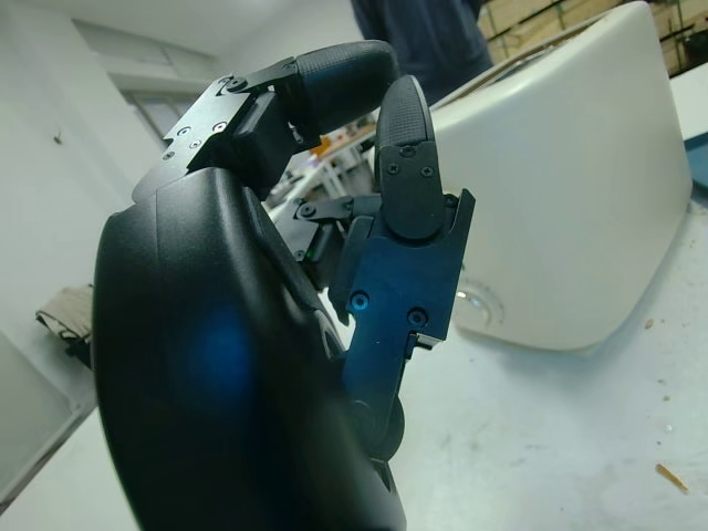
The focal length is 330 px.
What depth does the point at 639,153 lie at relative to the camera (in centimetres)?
23.4

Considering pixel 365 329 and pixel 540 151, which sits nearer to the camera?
pixel 365 329

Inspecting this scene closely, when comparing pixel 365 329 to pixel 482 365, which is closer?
pixel 365 329

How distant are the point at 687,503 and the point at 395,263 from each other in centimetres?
21.3

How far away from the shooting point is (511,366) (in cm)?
26.3

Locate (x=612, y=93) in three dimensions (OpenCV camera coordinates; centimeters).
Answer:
(17.0, -10.4, 20.6)

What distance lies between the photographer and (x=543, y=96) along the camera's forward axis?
0.177 metres

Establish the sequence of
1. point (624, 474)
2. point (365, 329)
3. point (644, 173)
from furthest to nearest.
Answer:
1. point (644, 173)
2. point (624, 474)
3. point (365, 329)

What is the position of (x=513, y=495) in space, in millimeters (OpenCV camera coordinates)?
(98, 139, 190)

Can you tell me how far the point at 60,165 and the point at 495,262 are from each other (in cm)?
229.9

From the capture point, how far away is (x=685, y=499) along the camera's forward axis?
0.149 metres

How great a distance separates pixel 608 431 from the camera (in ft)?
0.632

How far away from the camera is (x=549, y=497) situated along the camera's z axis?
0.180m

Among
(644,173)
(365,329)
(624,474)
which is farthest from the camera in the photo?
(644,173)

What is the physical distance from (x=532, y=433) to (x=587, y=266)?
11.6 centimetres

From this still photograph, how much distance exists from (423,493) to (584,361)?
0.489 feet

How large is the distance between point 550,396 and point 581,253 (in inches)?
4.01

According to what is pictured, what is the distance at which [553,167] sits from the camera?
19.1 centimetres

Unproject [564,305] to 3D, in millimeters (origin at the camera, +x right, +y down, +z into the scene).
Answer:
(149, 33, 223)

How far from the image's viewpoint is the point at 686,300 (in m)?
0.238

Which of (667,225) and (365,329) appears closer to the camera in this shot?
(365,329)

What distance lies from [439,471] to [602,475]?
9.3 cm

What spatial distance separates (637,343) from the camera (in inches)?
9.08
